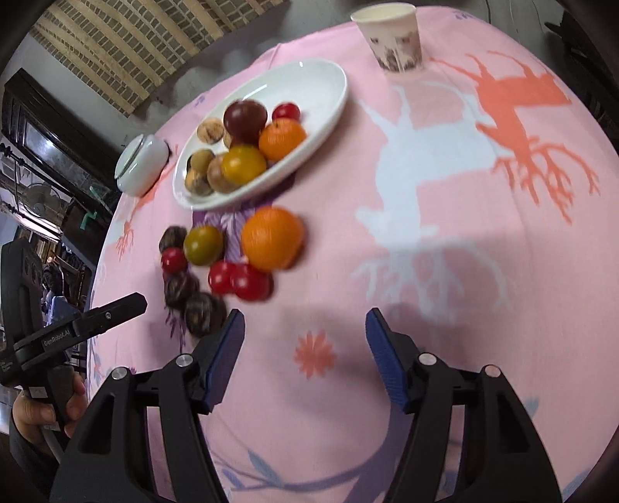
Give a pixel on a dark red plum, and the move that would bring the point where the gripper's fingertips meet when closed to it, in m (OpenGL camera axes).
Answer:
(244, 118), offset (-0.056, 0.155, -0.052)

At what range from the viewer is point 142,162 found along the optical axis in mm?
355

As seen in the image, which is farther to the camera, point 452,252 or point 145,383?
point 452,252

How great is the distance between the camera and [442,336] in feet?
0.384

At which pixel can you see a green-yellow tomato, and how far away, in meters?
(203, 245), 0.203 meters

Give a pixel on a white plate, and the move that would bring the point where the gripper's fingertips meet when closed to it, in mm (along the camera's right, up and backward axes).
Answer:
(317,89), offset (12, 238, -114)

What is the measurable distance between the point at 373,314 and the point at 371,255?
5.6 centimetres

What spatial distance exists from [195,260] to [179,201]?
0.286ft

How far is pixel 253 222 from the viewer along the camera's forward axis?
0.530 ft

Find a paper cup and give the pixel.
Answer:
[393,37]

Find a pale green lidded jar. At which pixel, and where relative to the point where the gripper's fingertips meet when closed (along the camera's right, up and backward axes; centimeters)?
(141, 165), offset (-32.0, 20.7, -22.6)

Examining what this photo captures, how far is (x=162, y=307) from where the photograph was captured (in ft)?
0.815

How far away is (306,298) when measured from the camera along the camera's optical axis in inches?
6.66

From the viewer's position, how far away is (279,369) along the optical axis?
0.158m

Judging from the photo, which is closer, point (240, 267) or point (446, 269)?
point (446, 269)

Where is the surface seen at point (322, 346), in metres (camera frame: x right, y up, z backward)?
(0.010, -0.063, -0.151)

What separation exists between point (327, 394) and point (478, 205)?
0.529ft

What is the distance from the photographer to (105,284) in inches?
14.17

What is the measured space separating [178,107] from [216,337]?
1246 mm

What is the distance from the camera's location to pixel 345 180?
0.620 feet

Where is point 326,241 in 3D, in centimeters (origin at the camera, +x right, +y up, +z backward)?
(1.5, 0.9, -17.8)

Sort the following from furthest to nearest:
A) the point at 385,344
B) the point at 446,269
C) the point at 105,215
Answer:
1. the point at 105,215
2. the point at 446,269
3. the point at 385,344
